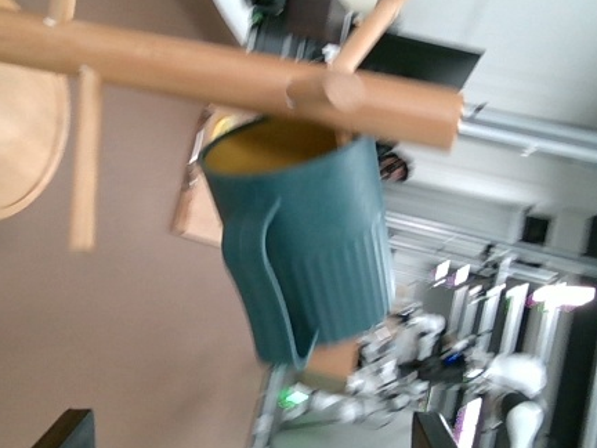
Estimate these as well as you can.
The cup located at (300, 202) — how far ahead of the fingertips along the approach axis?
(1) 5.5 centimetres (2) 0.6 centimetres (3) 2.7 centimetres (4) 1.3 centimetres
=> (1)
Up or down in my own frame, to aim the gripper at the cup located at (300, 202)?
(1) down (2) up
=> (2)
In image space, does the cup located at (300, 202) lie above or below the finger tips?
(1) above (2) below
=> (1)
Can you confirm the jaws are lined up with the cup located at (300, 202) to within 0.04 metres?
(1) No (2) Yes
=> (1)
